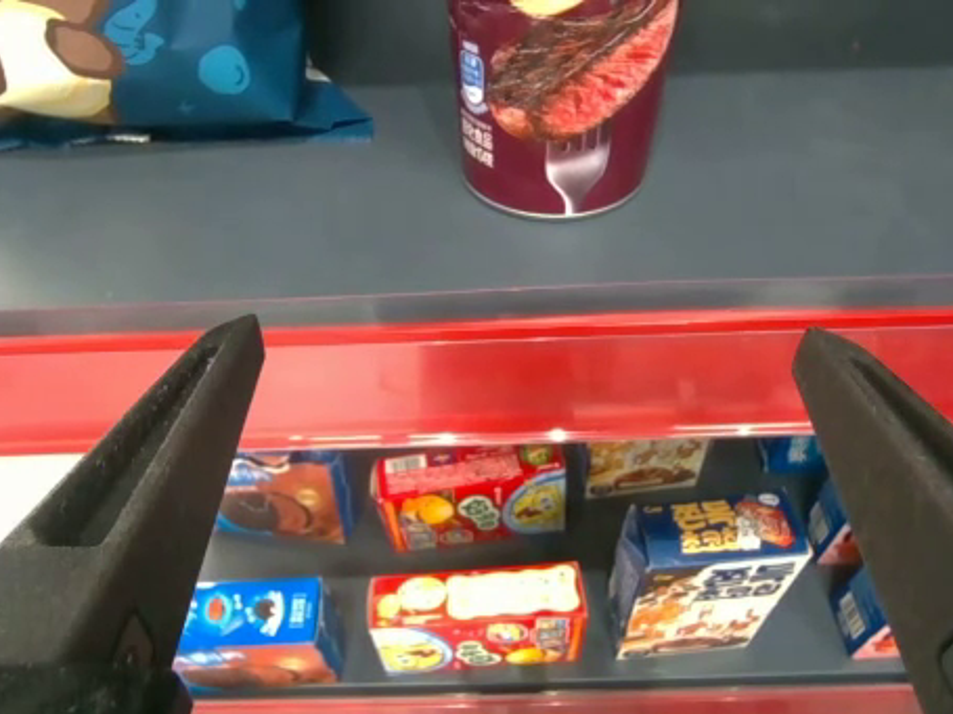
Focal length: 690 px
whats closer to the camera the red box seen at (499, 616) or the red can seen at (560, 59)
The red can.
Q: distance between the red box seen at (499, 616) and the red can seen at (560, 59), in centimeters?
Approx. 35.8 centimeters.
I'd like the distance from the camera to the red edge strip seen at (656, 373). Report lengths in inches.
Approx. 8.1 inches.
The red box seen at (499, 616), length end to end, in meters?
Approx. 0.142 meters.
